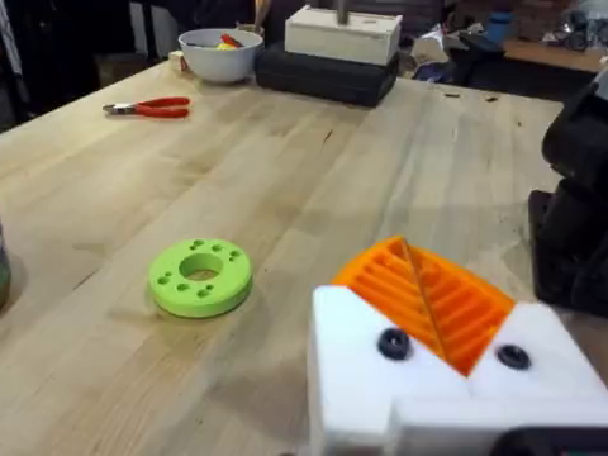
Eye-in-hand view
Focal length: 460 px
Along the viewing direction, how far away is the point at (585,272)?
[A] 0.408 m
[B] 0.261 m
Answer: A
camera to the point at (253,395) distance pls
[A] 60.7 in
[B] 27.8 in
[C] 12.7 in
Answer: C
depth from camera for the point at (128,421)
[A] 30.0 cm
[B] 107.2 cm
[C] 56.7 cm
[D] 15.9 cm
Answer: A
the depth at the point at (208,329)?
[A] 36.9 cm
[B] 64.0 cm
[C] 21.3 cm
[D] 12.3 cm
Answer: A
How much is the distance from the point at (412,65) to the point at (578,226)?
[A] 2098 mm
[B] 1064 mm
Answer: B
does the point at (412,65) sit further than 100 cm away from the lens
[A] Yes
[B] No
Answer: A
